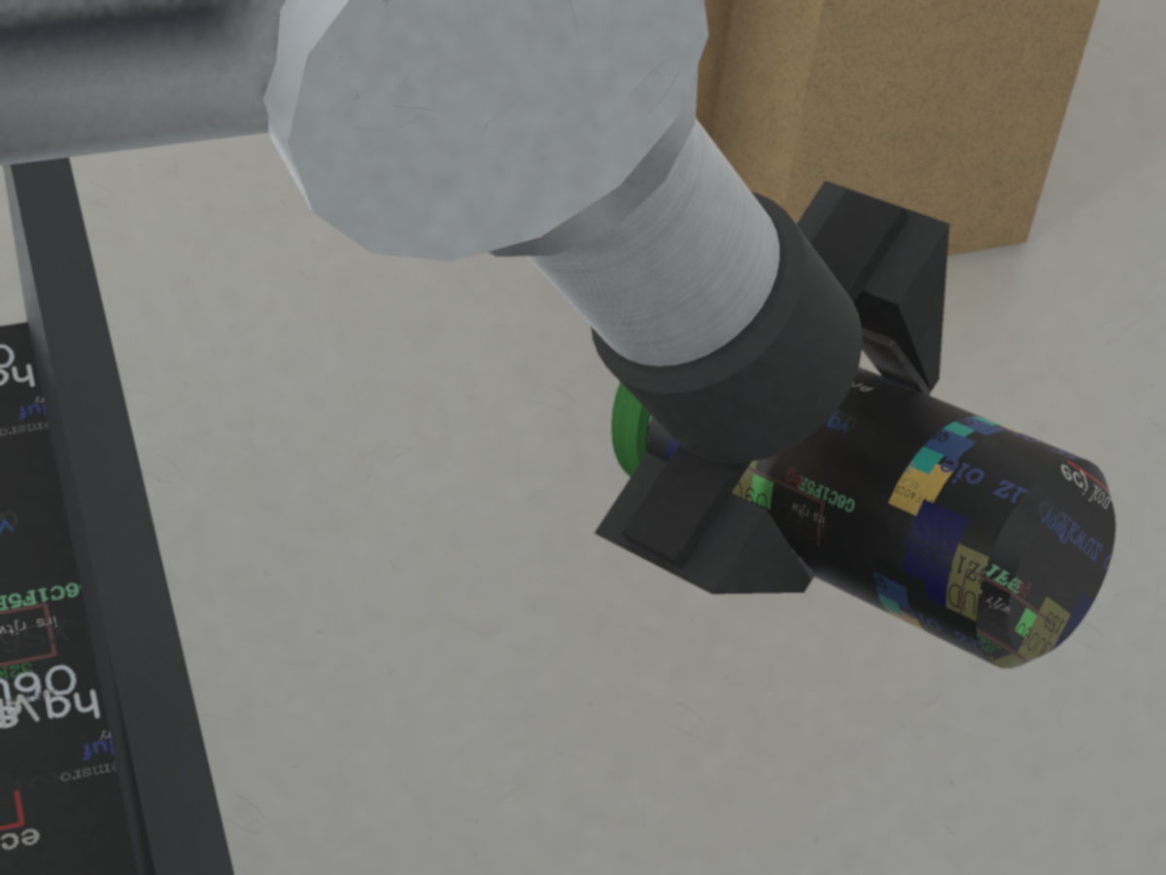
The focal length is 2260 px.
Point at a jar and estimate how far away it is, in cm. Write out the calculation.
Position in the image: (929, 515)
Opposite edges: (882, 610), (977, 415)
Span in the image = sqrt((977 - 882)^2 + (610 - 415)^2) = 217 px
True span ≈ 6.1 cm
Depth = focal length * true span / span in the image = 2260 * 6.1 / 217 = 63.5 cm
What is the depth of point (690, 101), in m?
0.51
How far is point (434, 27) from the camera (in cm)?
43.2
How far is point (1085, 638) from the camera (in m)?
1.88
